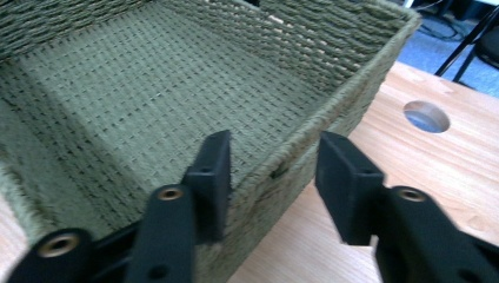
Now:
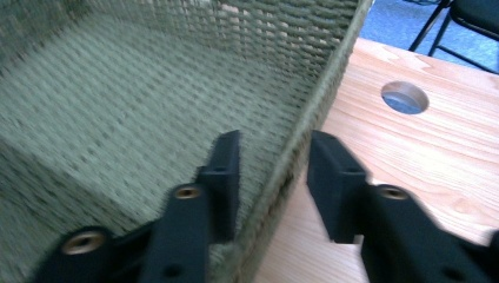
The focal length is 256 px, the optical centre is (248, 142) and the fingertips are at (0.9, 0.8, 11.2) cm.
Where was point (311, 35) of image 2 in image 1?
[347, 57]
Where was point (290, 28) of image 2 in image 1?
[327, 47]
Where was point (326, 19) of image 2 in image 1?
[364, 44]
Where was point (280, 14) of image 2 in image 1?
[321, 33]
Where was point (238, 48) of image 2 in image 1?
[276, 59]
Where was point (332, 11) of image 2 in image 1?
[371, 37]
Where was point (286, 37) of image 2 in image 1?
[323, 55]
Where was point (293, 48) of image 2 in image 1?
[327, 67]
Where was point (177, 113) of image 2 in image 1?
[205, 105]
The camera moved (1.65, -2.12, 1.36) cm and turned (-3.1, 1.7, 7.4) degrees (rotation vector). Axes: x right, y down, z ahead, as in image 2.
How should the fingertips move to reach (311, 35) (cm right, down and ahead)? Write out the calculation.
Same point in image 1: (347, 57)
Lens distortion: too large to triangulate
Depth ≈ 24.6 cm
Right of the camera = (x - centre x) × depth / focal length = (311 - 248) × 24.6 / 256 = 6.1 cm
Down from the camera = (y - centre y) × depth / focal length = (35 - 142) × 24.6 / 256 = -10.3 cm
From the fingertips = (right, down, depth) - fingertips = (6.1, -10.3, 24.6) - (0.9, 0.8, 11.2) = (5.2, -11.1, 13.4) cm
Between the fingers? no
